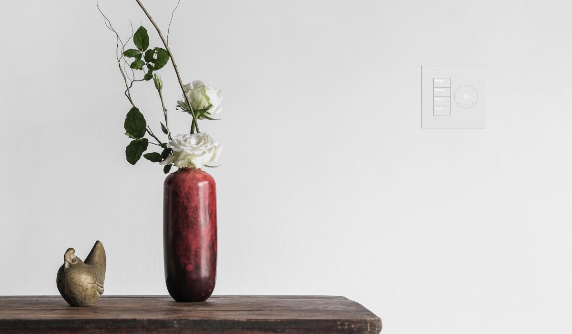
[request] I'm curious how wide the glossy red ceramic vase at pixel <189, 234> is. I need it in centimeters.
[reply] 6.4
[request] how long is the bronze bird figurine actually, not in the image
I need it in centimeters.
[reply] 8.2
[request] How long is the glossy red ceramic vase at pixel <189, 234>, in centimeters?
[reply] 15.9
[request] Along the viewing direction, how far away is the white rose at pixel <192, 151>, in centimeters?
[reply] 90.4
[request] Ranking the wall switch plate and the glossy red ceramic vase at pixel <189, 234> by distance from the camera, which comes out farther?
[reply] wall switch plate
